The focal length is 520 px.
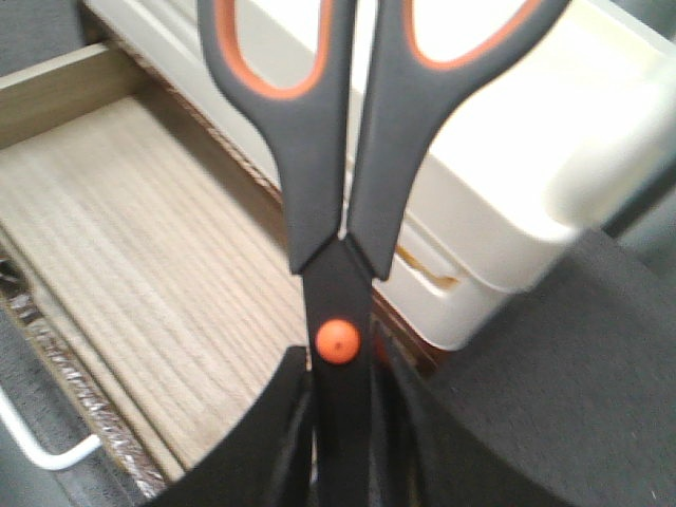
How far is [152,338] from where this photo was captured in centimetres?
33.3

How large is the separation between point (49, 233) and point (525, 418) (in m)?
0.36

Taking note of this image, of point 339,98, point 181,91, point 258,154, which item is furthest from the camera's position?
point 181,91

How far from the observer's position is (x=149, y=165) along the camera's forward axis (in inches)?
16.01

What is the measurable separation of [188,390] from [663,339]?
0.40 meters

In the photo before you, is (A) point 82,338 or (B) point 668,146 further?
(A) point 82,338

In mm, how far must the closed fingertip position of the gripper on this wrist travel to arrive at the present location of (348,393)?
7

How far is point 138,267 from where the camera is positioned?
0.36m

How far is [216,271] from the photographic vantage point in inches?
14.57

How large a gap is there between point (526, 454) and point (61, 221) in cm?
36.5

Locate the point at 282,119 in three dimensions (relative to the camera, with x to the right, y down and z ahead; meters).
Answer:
(-0.010, -0.023, 0.098)

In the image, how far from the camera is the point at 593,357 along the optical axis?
42.7 centimetres

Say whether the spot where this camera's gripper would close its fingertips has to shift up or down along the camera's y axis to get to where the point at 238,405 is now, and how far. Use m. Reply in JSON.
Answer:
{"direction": "down", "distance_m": 0.070}

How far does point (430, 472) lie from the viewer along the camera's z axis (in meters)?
0.07

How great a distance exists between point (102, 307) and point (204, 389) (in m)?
0.08

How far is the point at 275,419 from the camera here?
0.268 ft

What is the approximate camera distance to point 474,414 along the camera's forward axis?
1.248 feet

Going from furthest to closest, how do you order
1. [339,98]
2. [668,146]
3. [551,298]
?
[551,298] → [668,146] → [339,98]

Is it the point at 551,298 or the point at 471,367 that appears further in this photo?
the point at 551,298

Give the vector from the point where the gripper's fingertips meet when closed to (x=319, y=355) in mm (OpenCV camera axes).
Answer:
(-6, -8, -8)

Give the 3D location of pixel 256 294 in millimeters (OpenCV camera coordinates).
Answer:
(-56, 38, 369)

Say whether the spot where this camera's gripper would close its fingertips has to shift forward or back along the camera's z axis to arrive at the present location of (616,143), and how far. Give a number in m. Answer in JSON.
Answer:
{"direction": "forward", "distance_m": 0.070}

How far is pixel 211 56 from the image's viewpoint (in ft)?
0.32

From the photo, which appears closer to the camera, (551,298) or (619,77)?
(619,77)

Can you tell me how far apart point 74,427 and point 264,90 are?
392mm

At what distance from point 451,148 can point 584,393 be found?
28.9 cm

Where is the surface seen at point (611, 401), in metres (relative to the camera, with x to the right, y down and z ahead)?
(0.215, 0.125, 0.409)
